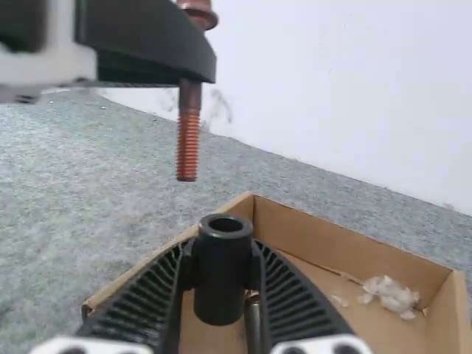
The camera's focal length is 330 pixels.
Operator: Length of the sleeve @ x=221, y=266 (longest side)?
Robot: 4.0 cm
Operator: How much is the width of the sleeve @ x=221, y=266?
Robot: 1.9 cm
Operator: Please report the distance between the lens and the sleeve @ x=221, y=266.
Robot: 11.2 cm
